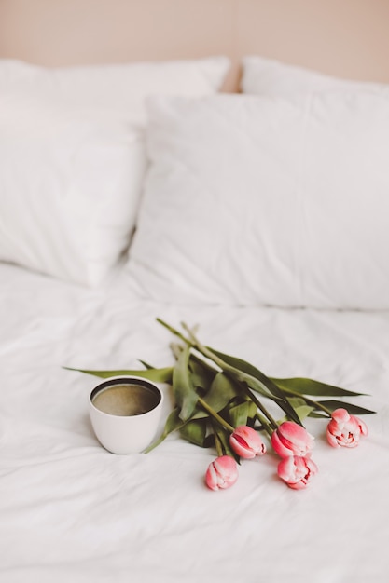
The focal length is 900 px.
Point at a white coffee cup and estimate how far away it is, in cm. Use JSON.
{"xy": [125, 413], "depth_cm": 102.1}
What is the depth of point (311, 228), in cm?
127.5
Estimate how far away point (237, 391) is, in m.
1.063
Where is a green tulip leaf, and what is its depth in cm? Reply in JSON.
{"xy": [131, 372], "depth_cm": 110.6}
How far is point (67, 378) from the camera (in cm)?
116.1
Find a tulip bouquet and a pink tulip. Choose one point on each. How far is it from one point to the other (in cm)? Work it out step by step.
Tulip bouquet: at (244, 411), depth ≈ 103.1 cm
Pink tulip: at (344, 429), depth ≈ 99.6 cm
Offset in the image plane ≈ 10.9 cm
Depth offset = 103.1 - 99.6 = 3.5 cm
Straight-line distance = sqrt(offset in the image plane^2 + depth offset^2) = sqrt(10.9^2 + 3.5^2) = 11.4 cm
